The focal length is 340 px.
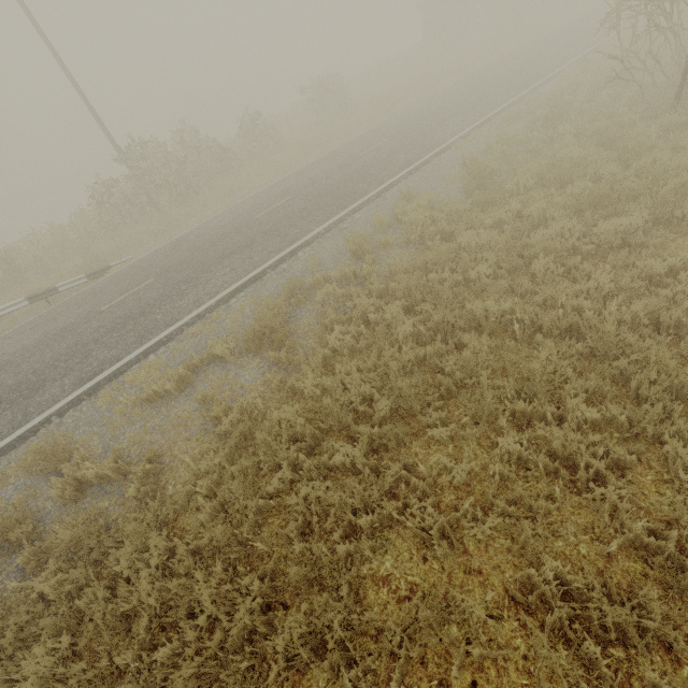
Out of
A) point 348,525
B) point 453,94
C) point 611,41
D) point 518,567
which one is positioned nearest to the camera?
point 518,567

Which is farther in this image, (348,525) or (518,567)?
(348,525)

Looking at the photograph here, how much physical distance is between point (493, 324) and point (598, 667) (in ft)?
13.3

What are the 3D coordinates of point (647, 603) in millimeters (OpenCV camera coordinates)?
(2360, 2018, 2674)

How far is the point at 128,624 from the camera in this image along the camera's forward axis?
4.01 metres

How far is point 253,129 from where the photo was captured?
21.5 metres

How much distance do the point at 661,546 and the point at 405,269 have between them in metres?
6.05

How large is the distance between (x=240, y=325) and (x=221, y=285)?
2.10 m

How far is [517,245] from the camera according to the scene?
6.93 meters

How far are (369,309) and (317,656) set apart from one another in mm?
4959

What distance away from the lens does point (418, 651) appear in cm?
299

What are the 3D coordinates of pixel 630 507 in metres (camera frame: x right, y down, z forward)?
(2.66, 1.52, 3.20)

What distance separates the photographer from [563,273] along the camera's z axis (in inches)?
246

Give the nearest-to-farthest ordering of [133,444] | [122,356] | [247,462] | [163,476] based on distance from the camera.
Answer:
[247,462] < [163,476] < [133,444] < [122,356]

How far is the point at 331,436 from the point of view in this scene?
5.11 metres

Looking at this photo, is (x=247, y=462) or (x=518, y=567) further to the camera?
(x=247, y=462)

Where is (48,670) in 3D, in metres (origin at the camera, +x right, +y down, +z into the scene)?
(-2.94, 3.25, 3.42)

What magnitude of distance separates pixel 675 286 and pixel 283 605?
698cm

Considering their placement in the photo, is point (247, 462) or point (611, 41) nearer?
point (247, 462)

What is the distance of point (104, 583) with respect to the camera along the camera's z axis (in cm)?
420

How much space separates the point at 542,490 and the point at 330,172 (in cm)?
1386

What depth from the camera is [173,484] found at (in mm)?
5277

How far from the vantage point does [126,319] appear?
9.39 meters
